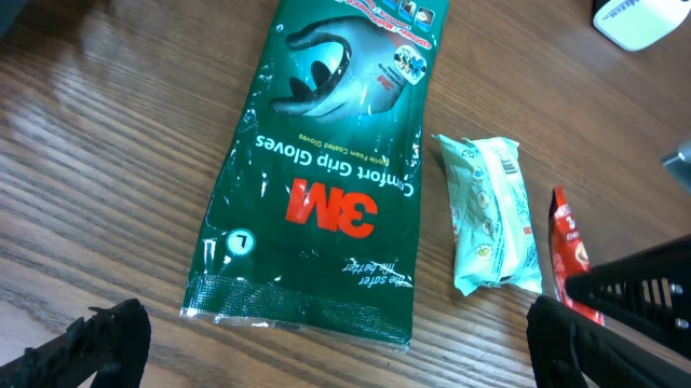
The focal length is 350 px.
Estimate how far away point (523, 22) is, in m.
0.380
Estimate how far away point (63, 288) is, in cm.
17.7
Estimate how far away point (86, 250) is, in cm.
18.4
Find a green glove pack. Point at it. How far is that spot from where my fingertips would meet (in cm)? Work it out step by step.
Where the fingertips would meet: pixel (342, 318), depth ≈ 9.5 cm
Green glove pack: pixel (303, 264), depth ≈ 21.2 cm
Ahead = object depth - fingertip depth = 21.2 - 9.5 = 11.7 cm
Right of the fingertips ≈ -2.5 cm
Down from the fingertips ≈ 0.9 cm
Straight-line distance = sqrt(ahead^2 + right^2 + down^2) = sqrt(11.7^2 + (-2.5)^2 + 0.9^2) = 12.0 cm
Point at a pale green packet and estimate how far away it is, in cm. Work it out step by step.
Location: (498, 262)
Edge pixels: (482, 140), (498, 286)
Apparent size = sqrt((498 - 482)^2 + (286 - 140)^2) = 147 px
Actual size ≈ 10.8 cm
Depth = focal length * actual size / apparent size = 350 * 10.8 / 147 = 25.7 cm
